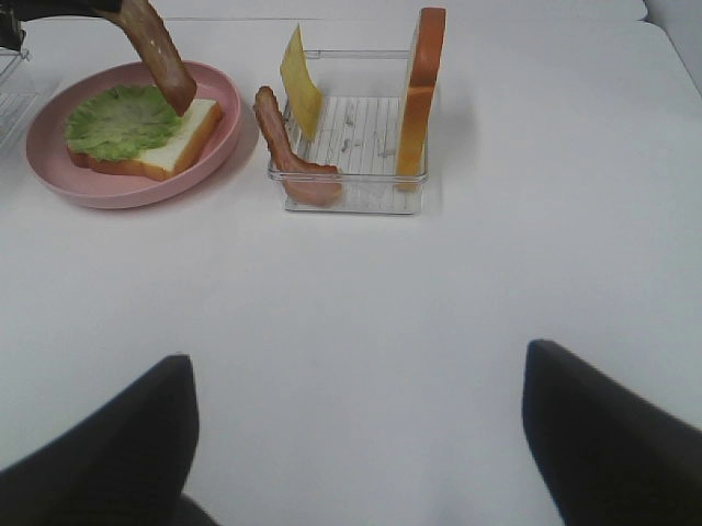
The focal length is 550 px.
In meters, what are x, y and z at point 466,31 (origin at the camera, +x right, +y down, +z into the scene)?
(0.140, -0.255, 0.666)

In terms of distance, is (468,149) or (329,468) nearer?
(329,468)

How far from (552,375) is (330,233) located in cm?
36.8

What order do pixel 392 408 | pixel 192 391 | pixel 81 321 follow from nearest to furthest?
pixel 192 391 < pixel 392 408 < pixel 81 321

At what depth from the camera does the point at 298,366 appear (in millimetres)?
386

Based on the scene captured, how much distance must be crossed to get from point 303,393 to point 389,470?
0.249 feet

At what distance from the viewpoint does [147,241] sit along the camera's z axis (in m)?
0.470

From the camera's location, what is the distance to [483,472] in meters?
0.334

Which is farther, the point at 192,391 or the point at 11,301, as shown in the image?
the point at 11,301

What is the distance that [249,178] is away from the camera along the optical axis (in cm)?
51.6

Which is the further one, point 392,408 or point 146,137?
point 146,137

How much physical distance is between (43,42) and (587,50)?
0.656 metres

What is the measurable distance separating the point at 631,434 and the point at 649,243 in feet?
1.361

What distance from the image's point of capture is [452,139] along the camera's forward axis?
0.539m

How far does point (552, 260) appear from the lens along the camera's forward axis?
0.437 m

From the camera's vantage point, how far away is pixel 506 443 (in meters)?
0.345

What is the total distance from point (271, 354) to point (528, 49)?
0.466 m

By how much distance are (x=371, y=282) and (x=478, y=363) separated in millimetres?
103

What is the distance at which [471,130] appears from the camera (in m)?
0.546

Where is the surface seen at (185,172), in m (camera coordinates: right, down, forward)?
(-0.144, -0.061, 0.481)

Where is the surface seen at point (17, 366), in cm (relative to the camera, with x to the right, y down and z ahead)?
(-23.9, 8.9, 39.7)

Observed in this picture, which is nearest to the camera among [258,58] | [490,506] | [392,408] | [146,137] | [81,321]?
[490,506]

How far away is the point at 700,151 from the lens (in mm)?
512
